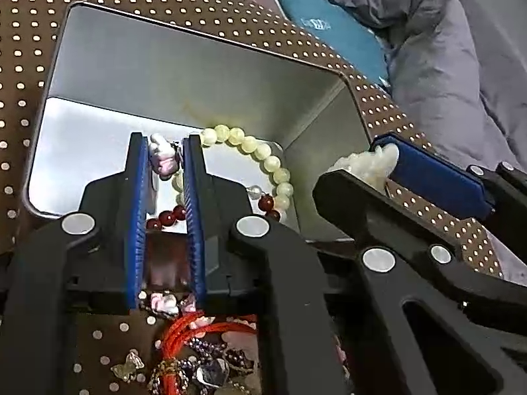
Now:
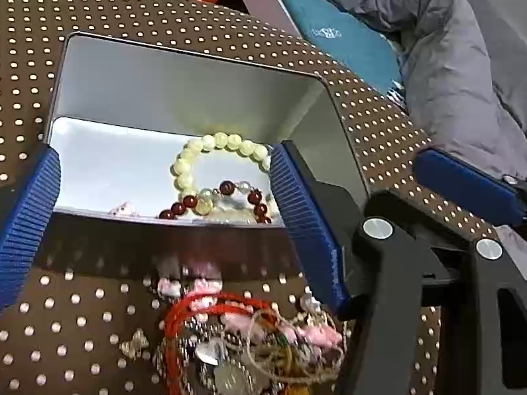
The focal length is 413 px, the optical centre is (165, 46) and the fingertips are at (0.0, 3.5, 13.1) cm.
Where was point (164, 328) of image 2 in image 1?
[161, 348]
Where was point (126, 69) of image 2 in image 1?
[131, 48]
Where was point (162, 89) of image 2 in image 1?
[165, 72]
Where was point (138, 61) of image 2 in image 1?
[146, 40]
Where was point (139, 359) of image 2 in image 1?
[133, 382]
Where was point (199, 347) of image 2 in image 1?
[198, 369]
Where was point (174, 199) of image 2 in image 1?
[174, 201]
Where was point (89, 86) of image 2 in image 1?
[89, 64]
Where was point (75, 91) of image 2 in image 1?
[71, 68]
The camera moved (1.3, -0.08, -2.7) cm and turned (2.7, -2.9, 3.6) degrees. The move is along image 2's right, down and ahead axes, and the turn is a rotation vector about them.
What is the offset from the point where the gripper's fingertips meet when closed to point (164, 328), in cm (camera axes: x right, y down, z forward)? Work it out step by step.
Match in image 1: (161, 348)
Lens distortion: too large to triangulate
Depth ≈ 14.7 cm
Right of the camera ≈ 0.0 cm
Down from the camera ≈ 12.1 cm
Offset = (right, down, depth) - fingertips = (0.0, 12.1, 14.7) - (0.0, 3.5, 13.1) = (0.0, 8.6, 1.6) cm
Between the fingers? no
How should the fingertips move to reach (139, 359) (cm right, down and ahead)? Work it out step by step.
Match in image 1: (133, 382)
Lens distortion: too large to triangulate
Depth ≈ 13.9 cm
Right of the camera ≈ -1.1 cm
Down from the camera ≈ 13.5 cm
Offset = (right, down, depth) - fingertips = (-1.1, 13.5, 13.9) - (0.0, 3.5, 13.1) = (-1.1, 10.0, 0.8) cm
Between the fingers? no
